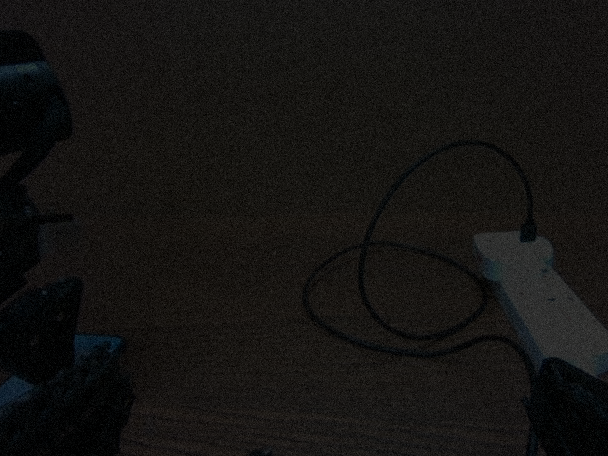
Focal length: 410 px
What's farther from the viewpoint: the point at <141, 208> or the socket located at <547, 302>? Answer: the point at <141, 208>
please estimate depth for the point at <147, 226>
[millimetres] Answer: 665 mm
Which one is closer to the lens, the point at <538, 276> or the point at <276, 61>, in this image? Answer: the point at <538, 276>
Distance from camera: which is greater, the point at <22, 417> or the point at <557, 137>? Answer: the point at <557, 137>
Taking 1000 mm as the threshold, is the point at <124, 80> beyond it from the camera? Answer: no
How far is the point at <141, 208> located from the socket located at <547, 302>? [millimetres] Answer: 621 mm
